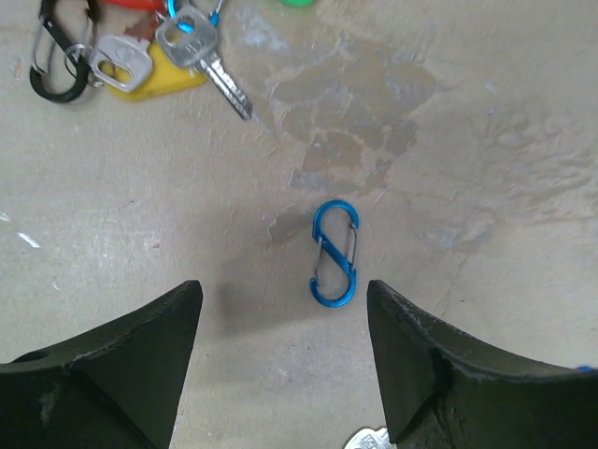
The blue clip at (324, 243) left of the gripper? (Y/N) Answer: N.
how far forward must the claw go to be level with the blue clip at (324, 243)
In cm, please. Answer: 3.2 centimeters.
